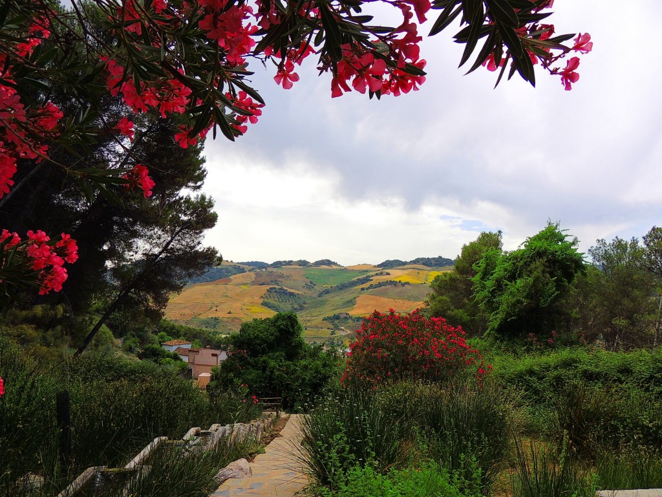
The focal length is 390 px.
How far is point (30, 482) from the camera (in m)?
2.352
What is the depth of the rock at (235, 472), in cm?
384.2
